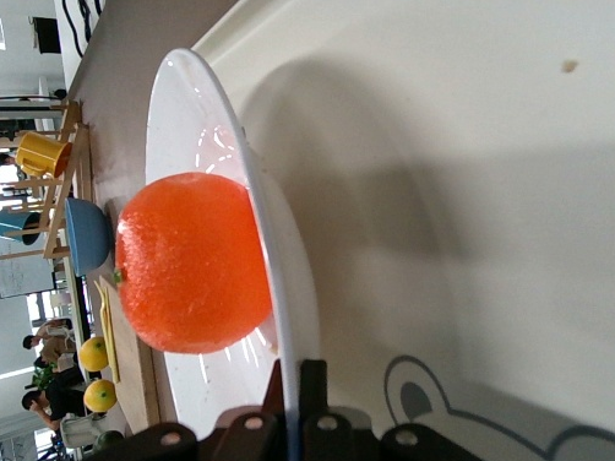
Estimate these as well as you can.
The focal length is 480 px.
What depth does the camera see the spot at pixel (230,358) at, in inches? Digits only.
10.3
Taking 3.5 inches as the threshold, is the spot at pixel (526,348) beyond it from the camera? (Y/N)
Y
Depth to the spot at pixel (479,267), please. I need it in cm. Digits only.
13.1
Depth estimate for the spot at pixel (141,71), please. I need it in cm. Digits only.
46.5
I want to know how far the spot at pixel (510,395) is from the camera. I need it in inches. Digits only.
5.0
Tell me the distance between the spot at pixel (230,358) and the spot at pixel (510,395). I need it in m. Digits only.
0.167
